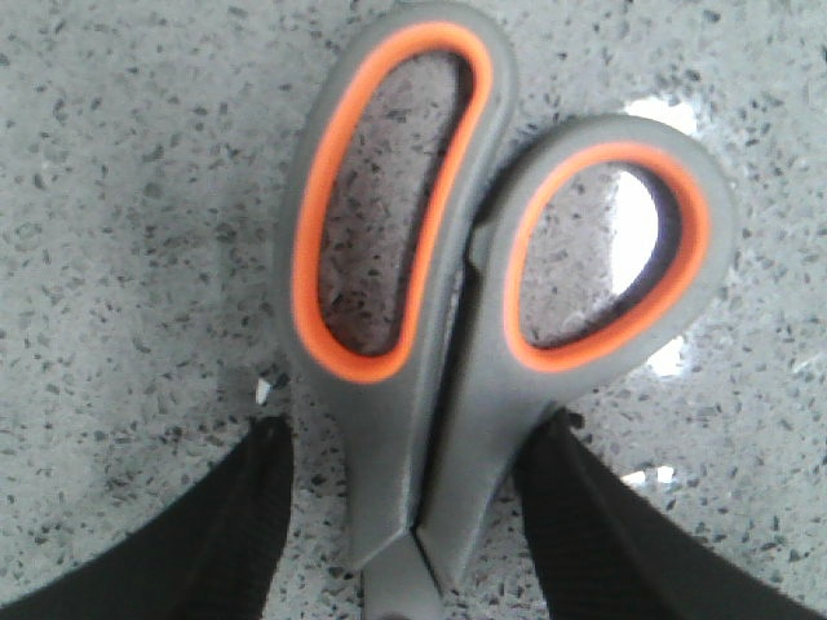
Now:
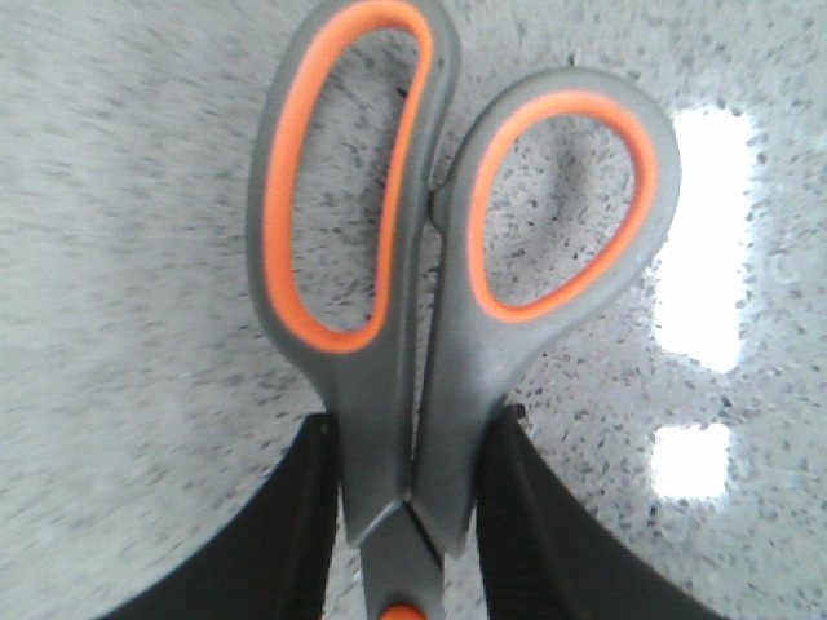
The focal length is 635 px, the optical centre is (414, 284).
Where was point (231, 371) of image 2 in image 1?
[171, 424]
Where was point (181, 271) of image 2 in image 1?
[94, 291]
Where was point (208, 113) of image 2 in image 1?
[124, 68]
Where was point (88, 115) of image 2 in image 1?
out of view
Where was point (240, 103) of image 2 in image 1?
[170, 54]
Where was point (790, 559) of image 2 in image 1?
out of view
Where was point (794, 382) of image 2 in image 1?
out of view
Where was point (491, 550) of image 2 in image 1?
on the gripper
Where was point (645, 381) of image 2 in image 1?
[730, 419]
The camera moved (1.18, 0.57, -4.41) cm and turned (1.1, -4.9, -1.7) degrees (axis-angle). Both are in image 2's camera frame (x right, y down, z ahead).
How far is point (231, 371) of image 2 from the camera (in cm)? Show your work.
Match in image 1: (171, 424)
Lens distortion: small
With the camera's turn undone = (171, 424) rotated by (-1.1, 4.9, 1.7) degrees = (226, 426)
Parallax in y = 426 - 371 = 55 px
Pixels from centre = 426 - 284 = 142 px
Depth = (focal length · move down - pixels from centre · move ahead) / parallax = (635 · 0.57 - 142 · (-4.41)) / 55 = (361.95 - (-626.22)) / 55 = 988.17 / 55 = 18.0 cm
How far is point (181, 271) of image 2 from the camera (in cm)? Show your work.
Match in image 1: (94, 291)
Lens distortion: small
With the camera's turn undone = (94, 291) rotated by (-1.1, 4.9, 1.7) degrees = (159, 294)
Parallax in y = 294 - 271 = 23 px
Pixels from centre = 294 - 284 = 10 px
Depth = (focal length · move down - pixels from centre · move ahead) / parallax = (635 · 0.57 - 10 · (-4.41)) / 23 = (361.95 - (-44.1)) / 23 = 406.05 / 23 = 17.7 cm
